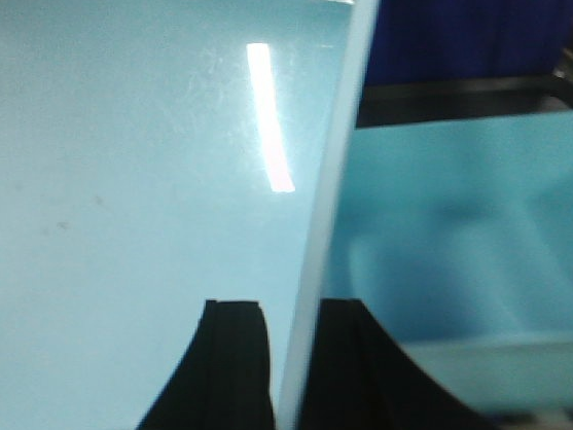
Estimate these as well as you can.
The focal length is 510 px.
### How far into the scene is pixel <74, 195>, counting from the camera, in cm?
approx. 18.6 centimeters

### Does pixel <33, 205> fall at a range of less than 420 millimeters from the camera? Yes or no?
yes

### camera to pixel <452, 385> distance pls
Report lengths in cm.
approx. 29.5 centimeters

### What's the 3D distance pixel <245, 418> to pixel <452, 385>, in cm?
approx. 24.9 centimeters

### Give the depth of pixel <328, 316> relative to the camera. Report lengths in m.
approx. 0.103 meters

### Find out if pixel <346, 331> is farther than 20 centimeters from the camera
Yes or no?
no

